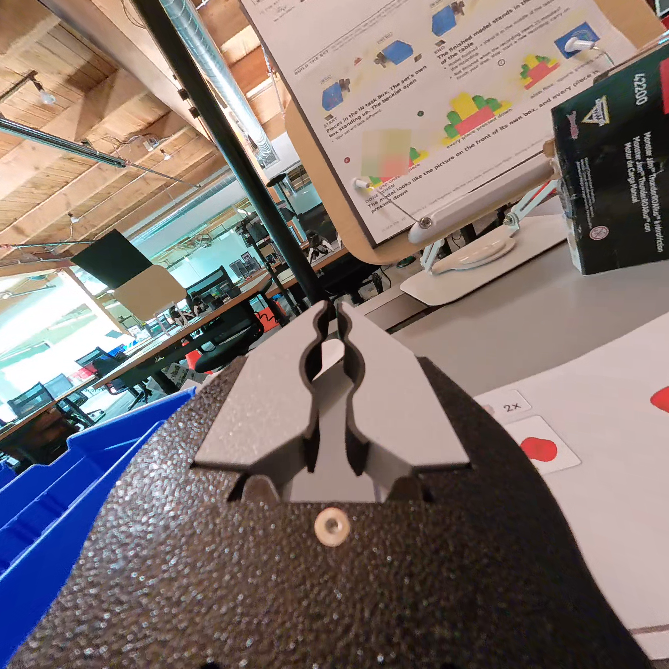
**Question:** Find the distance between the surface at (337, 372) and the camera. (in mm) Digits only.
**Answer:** 340

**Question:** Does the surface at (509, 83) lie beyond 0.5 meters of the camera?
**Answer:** No

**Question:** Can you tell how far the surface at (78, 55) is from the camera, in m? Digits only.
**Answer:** 2.840

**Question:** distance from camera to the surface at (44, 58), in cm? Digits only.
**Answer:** 267.5

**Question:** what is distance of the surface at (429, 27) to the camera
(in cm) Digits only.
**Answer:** 29.4

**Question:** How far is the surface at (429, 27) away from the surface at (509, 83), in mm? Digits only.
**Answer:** 106

